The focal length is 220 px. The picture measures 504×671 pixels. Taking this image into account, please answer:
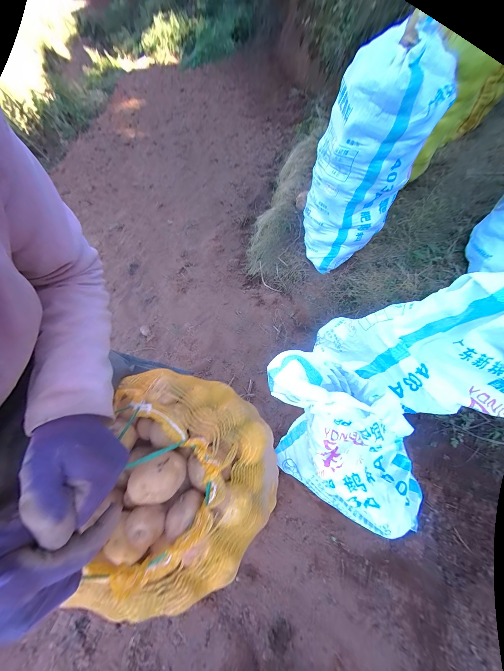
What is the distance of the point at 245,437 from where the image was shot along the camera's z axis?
0.331 m

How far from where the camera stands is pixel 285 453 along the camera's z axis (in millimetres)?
862

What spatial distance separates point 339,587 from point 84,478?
957 millimetres

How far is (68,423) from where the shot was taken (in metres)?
0.193

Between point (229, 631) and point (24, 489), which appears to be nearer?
point (24, 489)

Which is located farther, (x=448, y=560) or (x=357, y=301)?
(x=357, y=301)

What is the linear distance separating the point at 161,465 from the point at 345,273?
4.142ft

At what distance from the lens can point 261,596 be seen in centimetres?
73.8

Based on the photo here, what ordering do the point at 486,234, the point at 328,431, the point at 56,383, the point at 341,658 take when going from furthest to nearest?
the point at 486,234 → the point at 341,658 → the point at 328,431 → the point at 56,383

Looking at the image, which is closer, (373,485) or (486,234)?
(373,485)

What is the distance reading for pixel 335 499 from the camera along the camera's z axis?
2.420ft

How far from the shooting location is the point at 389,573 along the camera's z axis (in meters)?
0.724

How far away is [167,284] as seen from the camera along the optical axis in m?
1.827

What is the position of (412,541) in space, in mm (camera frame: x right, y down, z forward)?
(560, 721, 773)

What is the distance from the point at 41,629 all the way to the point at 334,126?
2.165 m

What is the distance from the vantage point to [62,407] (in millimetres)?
200

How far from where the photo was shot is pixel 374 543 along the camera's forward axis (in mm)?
760

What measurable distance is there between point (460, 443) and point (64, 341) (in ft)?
4.224

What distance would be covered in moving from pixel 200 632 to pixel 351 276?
1569 millimetres

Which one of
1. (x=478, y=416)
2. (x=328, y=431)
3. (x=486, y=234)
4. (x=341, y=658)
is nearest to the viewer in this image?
(x=328, y=431)

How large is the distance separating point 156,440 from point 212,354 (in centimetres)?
93.1

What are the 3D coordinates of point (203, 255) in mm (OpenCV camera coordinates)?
(-437, -729, 2003)

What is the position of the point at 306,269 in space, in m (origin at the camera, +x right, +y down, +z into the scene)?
(0.322, -0.391, 1.308)
